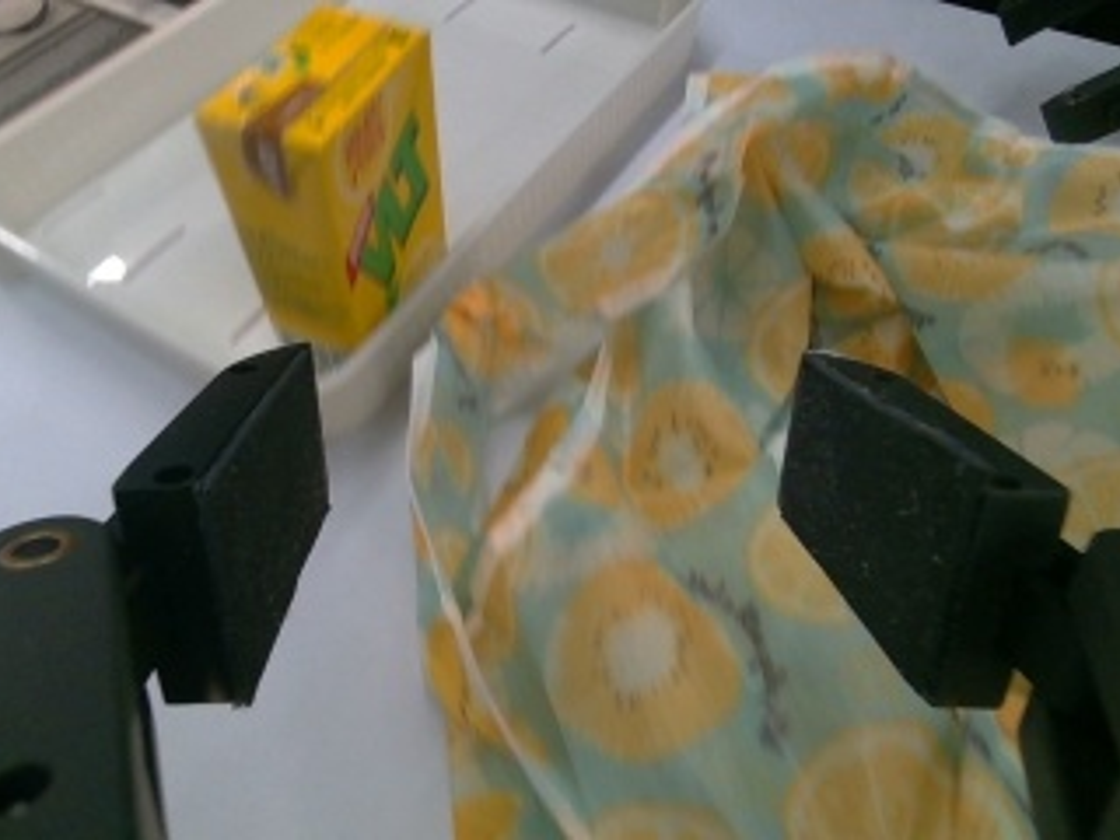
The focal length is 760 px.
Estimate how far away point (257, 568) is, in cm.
8.6
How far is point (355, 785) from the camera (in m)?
0.214
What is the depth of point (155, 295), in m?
0.314
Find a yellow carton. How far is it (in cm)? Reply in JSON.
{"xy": [320, 124], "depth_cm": 20.0}
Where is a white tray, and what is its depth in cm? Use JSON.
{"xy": [85, 208], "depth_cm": 34.5}
